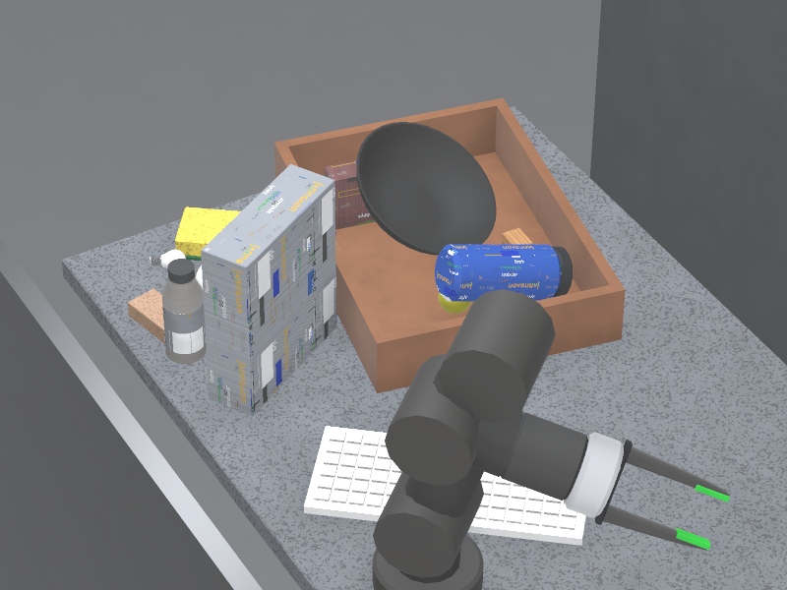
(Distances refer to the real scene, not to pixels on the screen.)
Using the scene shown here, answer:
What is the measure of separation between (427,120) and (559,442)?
0.831 metres

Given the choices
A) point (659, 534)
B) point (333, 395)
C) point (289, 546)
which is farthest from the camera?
point (333, 395)

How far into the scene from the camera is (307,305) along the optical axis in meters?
2.996

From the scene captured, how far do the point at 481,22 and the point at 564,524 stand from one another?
2.183 m

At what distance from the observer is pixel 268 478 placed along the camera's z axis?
9.482ft

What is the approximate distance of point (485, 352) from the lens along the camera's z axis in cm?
247.5

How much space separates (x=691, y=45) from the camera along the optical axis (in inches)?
128.47

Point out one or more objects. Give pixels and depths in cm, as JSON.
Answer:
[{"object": "box", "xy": [270, 288], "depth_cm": 289.7}, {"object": "bulb", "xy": [166, 258], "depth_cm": 315.3}]

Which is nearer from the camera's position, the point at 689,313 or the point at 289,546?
the point at 289,546

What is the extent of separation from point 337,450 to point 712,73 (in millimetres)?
719

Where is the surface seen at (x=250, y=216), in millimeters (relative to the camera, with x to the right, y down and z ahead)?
(-157, -86, 2897)

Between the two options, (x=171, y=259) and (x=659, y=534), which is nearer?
(x=659, y=534)

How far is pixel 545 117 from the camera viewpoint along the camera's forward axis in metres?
4.633

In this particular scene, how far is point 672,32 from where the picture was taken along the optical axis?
10.802ft

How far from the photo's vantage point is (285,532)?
2826 mm

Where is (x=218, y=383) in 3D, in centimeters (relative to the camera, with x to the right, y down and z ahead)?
(-19.6, 10.0, 296.5)

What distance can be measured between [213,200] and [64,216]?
252 mm

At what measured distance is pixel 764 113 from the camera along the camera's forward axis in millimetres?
3165
